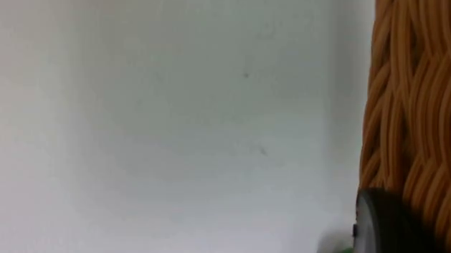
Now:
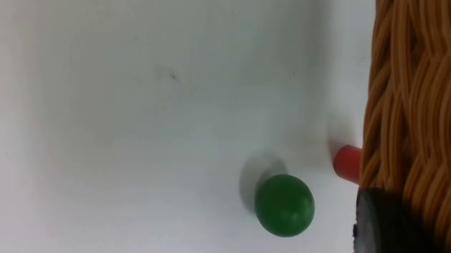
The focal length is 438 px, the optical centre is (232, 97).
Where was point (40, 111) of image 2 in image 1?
[151, 178]
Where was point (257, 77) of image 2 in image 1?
[335, 151]
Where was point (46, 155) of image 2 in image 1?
[154, 218]
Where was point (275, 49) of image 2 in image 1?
[353, 126]
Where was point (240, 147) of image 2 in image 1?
[318, 216]
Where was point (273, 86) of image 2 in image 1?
[350, 159]
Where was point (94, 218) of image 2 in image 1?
out of view
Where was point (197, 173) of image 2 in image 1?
[278, 239]
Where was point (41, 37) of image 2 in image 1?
[157, 115]
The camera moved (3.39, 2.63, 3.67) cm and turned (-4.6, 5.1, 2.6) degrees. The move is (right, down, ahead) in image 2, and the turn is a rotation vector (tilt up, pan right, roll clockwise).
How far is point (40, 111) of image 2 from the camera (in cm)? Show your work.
Match in image 1: (151, 178)
Lens distortion: small
With the camera's turn undone = (151, 178) rotated by (4.6, -5.1, -2.6) degrees = (114, 148)
Parallax in x = 114 - 40 = 74 px
Pixels from centre = 114 - 232 = -118 px
Depth = (focal length * move right - pixels from centre * move ahead) / parallax = (438 * 3.39 - (-118) * 3.67) / 74 = (1484.82 - (-433.06)) / 74 = 1917.88 / 74 = 25.9 cm
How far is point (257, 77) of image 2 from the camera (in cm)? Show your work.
Match in image 1: (335, 151)
Lens distortion: small
With the camera's turn undone = (335, 151) rotated by (4.6, -5.1, -2.6) degrees = (296, 111)
Parallax in x = 296 - 257 = 39 px
Pixels from centre = 296 - 232 = 64 px
Depth = (focal length * move right - pixels from centre * move ahead) / parallax = (438 * 3.39 - 64 * 3.67) / 39 = (1484.82 - 234.88) / 39 = 1249.94 / 39 = 32.0 cm
